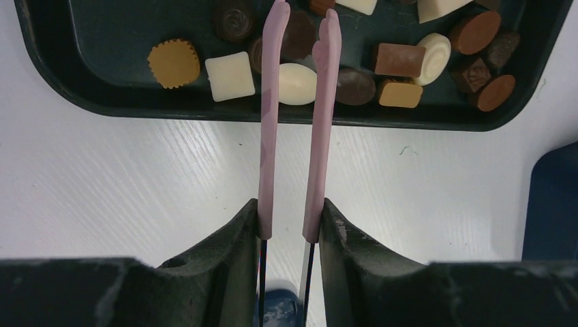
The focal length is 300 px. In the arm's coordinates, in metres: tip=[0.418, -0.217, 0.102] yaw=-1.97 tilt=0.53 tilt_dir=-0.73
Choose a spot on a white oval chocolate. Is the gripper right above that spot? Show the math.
White oval chocolate: pixel (298, 78)
Where the gripper would land: (289, 201)
Error right in the picture ≈ 0.019 m
Error up in the picture ≈ 0.053 m
Picture right, in the arm's axes = (cos(yaw), sin(yaw)) = (cos(-1.97), sin(-1.97)) = (-0.389, -0.921)
Picture up, in the arm's axes = (-sin(yaw), cos(yaw)) = (0.921, -0.389)
Move = error right * picture right + error up * picture up = 0.019 * (-0.389, -0.921) + 0.053 * (0.921, -0.389) = (0.041, -0.038) m
New position = tip + move = (0.418, -0.217) + (0.041, -0.038) = (0.459, -0.255) m
Length of the move = sqrt(0.041^2 + (-0.038)^2) = 0.056 m
Lined up (within 0.02 m)? 0.056 >= 0.02, so no
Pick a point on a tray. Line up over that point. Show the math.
Tray: pixel (90, 39)
Where the gripper would land: (289, 201)
Error right in the picture ≈ -0.107 m
Error up in the picture ≈ 0.079 m
Picture right, in the arm's axes = (cos(yaw), sin(yaw)) = (cos(-1.97), sin(-1.97)) = (-0.389, -0.921)
Picture up, in the arm's axes = (-sin(yaw), cos(yaw)) = (0.921, -0.389)
Move = error right * picture right + error up * picture up = -0.107 * (-0.389, -0.921) + 0.079 * (0.921, -0.389) = (0.114, 0.068) m
New position = tip + move = (0.418, -0.217) + (0.114, 0.068) = (0.532, -0.149) m
Length of the move = sqrt(0.114^2 + 0.068^2) = 0.133 m
Already lined up (within 0.02 m)? 0.133 >= 0.02, so no
